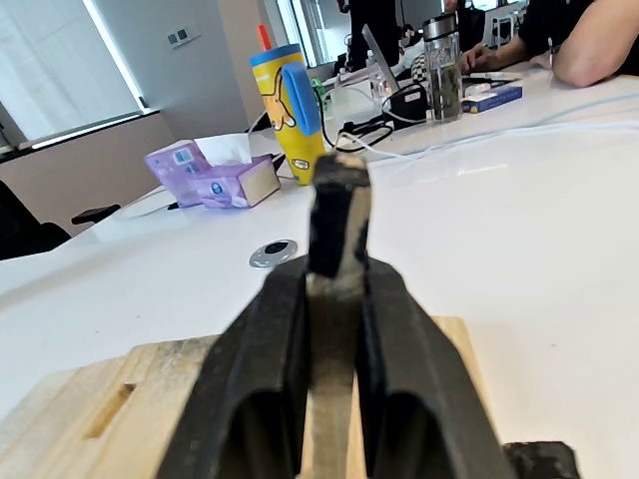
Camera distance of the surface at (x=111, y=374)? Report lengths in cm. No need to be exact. 19
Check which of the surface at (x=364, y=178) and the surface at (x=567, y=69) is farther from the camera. surface at (x=567, y=69)
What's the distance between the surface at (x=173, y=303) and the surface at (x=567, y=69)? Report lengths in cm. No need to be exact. 71
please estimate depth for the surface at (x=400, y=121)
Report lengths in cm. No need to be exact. 59
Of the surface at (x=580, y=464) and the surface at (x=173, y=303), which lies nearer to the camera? surface at (x=580, y=464)
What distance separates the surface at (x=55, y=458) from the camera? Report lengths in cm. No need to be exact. 15
